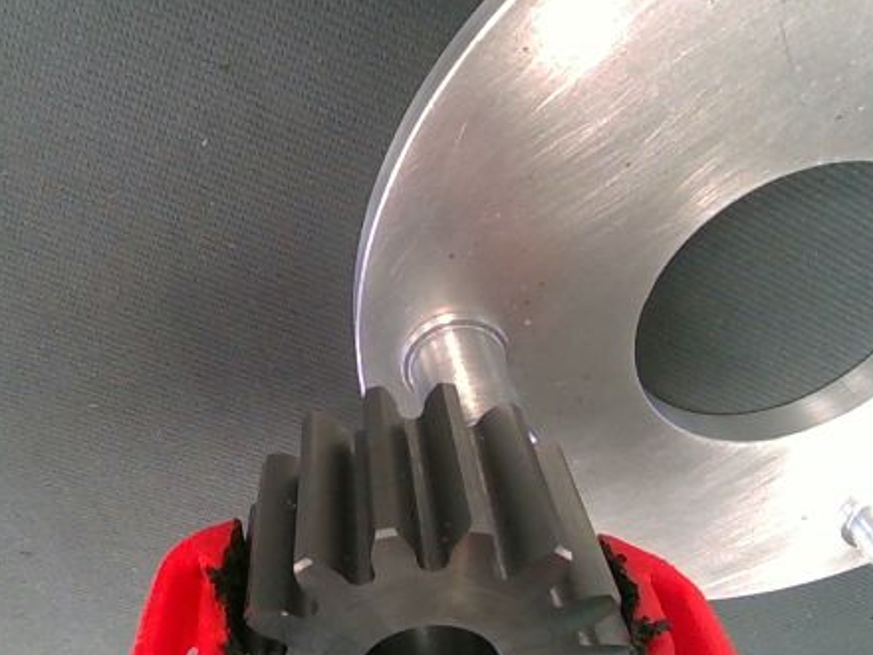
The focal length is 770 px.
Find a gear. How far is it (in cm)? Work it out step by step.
Position in the image: (433, 598)
Opposite edges: (249, 596), (610, 575)
Size in pixels = sqrt((610 - 249)^2 + (596 - 575)^2) = 362 px
True size: about 3.6 cm
Depth = focal length * true size / size in pixels = 770 * 3.6 / 362 = 7.7 cm
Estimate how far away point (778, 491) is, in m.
0.138
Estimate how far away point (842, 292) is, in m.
0.122
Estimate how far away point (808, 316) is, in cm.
12.5
